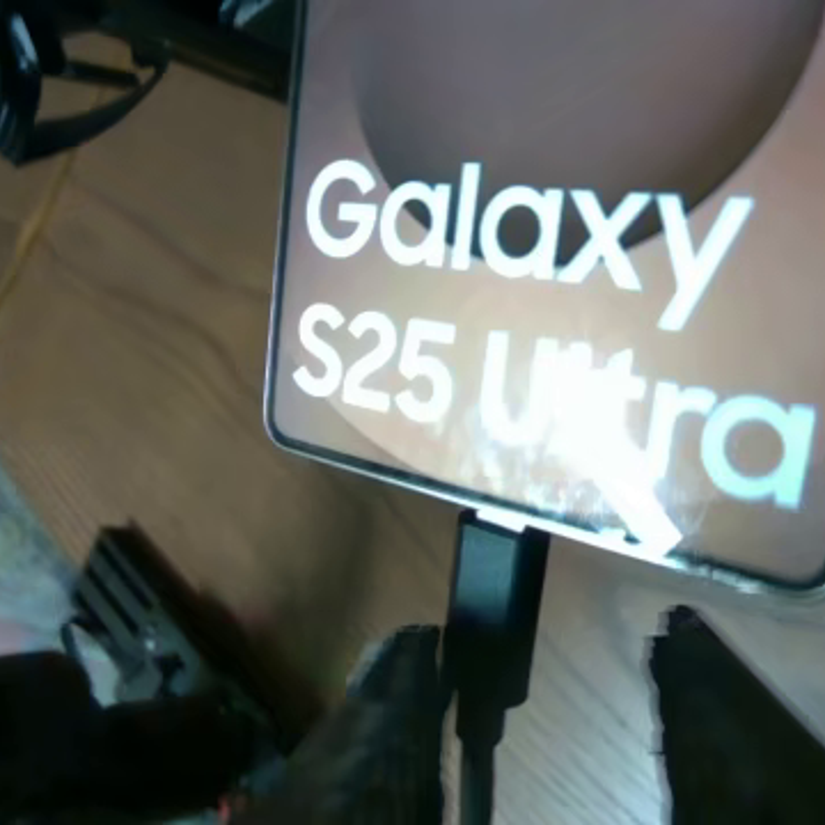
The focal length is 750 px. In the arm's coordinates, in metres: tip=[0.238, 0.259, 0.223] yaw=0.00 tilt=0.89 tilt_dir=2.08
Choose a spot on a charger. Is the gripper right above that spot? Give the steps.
Charger: pixel (491, 601)
Where the gripper would land: (520, 682)
Offset right in the picture ≈ 0.000 m
Offset up in the picture ≈ 0.010 m
Picture right, in the arm's axes = (cos(yaw), sin(yaw)) = (cos(0.00), sin(0.00)) = (1.000, 0.000)
Picture up, in the arm's axes = (-sin(yaw), cos(yaw)) = (0.000, 1.000)
Move = offset right × picture right + offset up × picture up = 0.000 × (1.000, 0.000) + 0.010 × (0.000, 1.000) = (0.000, 0.010) m
Target = tip + move = (0.238, 0.259) + (0.000, 0.010) = (0.238, 0.269) m
Length of the move = √(0.000² + 0.010²) = 0.010 m
Lined up (within 0.02 m)? 0.010 < 0.02, so yes
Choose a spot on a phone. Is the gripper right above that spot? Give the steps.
Phone: pixel (585, 273)
Where the gripper would land: (520, 682)
Offset right in the picture ≈ 0.021 m
Offset up in the picture ≈ 0.042 m
Picture right, in the arm's axes = (cos(yaw), sin(yaw)) = (cos(0.00), sin(0.00)) = (1.000, 0.000)
Picture up, in the arm's axes = (-sin(yaw), cos(yaw)) = (0.000, 1.000)
Move = offset right × picture right + offset up × picture up = 0.021 × (1.000, 0.000) + 0.042 × (0.000, 1.000) = (0.021, 0.042) m
Target = tip + move = (0.238, 0.259) + (0.021, 0.042) = (0.259, 0.301) m
Length of the move = √(0.021² + 0.042²) = 0.047 m
Lined up (within 0.02 m)? 0.047 ≥ 0.02, so no
